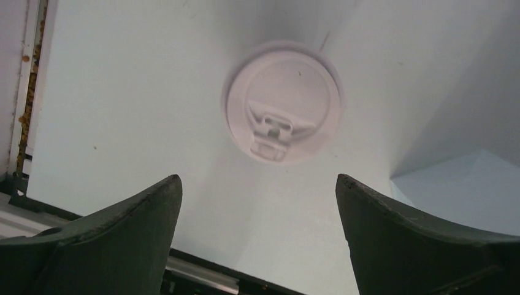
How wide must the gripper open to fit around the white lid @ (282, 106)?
8.3 cm
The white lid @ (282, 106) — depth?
18.2 cm
